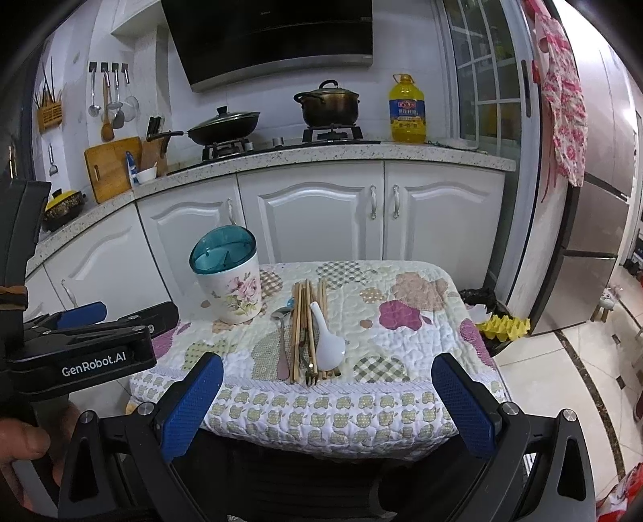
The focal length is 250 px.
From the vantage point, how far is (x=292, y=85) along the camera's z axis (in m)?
0.922

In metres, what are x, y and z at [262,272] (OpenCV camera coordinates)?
(-0.143, -0.029, 0.562)

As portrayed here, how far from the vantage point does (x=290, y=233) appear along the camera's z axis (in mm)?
787

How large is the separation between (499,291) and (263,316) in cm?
88.2

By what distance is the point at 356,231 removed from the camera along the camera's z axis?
0.774 metres

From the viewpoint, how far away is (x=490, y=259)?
838 mm

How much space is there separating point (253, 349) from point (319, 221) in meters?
0.505

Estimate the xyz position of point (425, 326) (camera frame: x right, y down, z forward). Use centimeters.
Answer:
(16.3, 6.7, 37.2)

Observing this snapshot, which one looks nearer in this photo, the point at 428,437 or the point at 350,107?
the point at 428,437

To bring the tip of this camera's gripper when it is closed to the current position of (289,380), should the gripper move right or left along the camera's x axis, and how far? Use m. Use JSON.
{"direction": "left", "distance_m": 0.048}

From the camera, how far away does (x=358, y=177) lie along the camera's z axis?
2.216ft

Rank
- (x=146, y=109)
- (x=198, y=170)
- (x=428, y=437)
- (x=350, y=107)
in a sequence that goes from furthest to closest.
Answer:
(x=146, y=109)
(x=350, y=107)
(x=198, y=170)
(x=428, y=437)

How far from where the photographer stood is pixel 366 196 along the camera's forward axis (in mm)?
708

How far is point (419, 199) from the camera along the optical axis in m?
0.701

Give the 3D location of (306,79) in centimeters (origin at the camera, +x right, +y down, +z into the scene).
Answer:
(-8.8, -101.1, 90.3)

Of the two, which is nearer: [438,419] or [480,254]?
[438,419]

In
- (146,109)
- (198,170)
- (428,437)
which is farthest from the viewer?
(146,109)

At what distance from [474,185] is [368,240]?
0.415 m

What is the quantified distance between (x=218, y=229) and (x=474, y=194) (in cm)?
76.3

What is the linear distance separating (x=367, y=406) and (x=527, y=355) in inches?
42.05

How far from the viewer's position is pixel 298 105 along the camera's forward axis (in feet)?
3.250

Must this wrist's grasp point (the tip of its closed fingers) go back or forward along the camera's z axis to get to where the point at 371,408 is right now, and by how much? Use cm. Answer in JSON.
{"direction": "forward", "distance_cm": 13.6}

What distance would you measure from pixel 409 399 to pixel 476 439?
0.229m

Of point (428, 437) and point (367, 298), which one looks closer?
point (428, 437)

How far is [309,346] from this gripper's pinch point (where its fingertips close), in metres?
0.233

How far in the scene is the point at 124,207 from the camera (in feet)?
2.135

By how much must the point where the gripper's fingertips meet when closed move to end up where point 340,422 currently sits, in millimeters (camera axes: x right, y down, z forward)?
(18, 123, 125)
